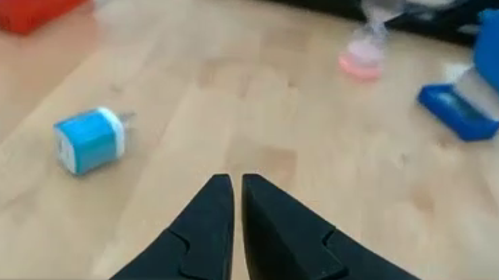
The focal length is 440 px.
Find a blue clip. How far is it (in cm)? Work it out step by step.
Location: (459, 113)
Edges: (424, 87), (490, 137)
Apparent size = √((490 - 424)² + (137 - 87)²) = 83 px
Real size ≈ 6.5 cm
Depth = focal length × real size / apparent size = 440 × 6.5 / 83 = 34.5 cm
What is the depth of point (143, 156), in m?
0.288
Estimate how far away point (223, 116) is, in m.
0.336
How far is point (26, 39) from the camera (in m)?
0.389
